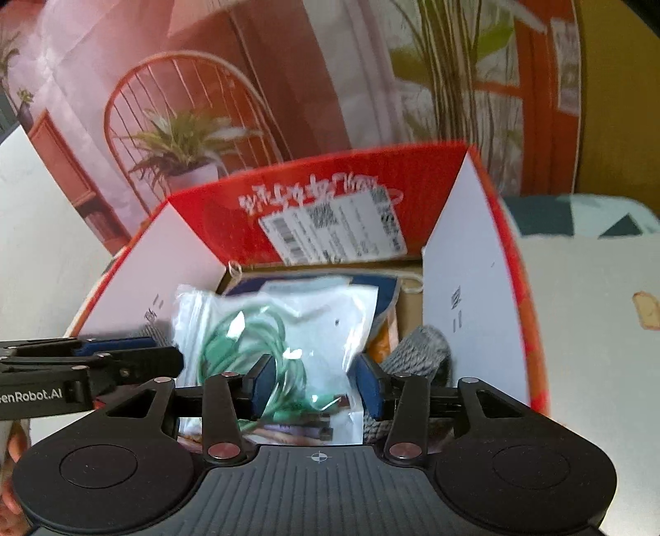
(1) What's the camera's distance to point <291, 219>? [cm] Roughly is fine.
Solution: 28 cm
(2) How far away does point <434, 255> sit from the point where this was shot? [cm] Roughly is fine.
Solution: 24 cm
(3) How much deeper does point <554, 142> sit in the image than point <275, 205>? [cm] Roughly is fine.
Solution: 5 cm
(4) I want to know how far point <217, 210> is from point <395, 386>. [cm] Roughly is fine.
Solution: 26 cm
